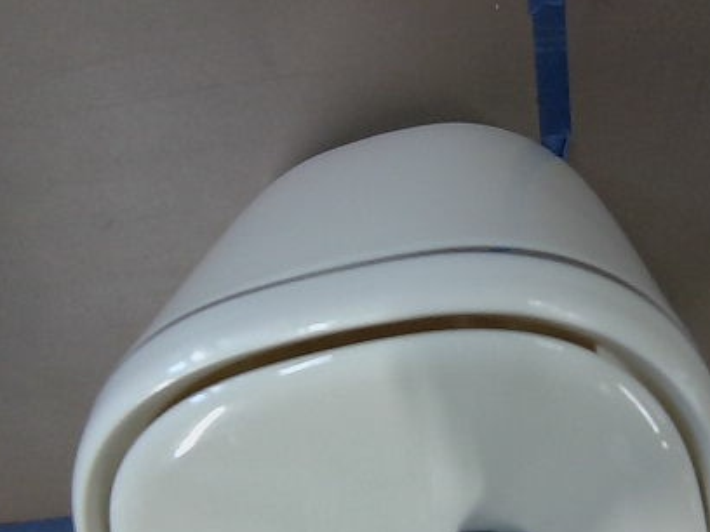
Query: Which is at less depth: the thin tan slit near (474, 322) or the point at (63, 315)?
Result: The thin tan slit near (474, 322).
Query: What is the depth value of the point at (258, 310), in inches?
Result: 6 inches.
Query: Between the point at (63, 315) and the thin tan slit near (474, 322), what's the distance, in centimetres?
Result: 20 centimetres.
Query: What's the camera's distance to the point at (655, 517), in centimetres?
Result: 14 centimetres.
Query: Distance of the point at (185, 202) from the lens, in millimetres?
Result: 273 millimetres.
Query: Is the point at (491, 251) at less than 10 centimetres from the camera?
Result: No.
